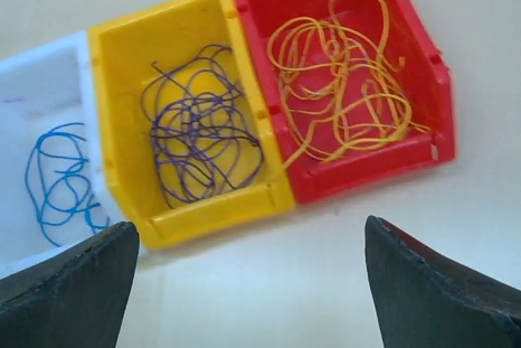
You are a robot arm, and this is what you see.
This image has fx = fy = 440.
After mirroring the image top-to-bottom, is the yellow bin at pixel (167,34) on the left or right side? Left.
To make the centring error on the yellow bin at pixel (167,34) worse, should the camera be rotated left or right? Right.
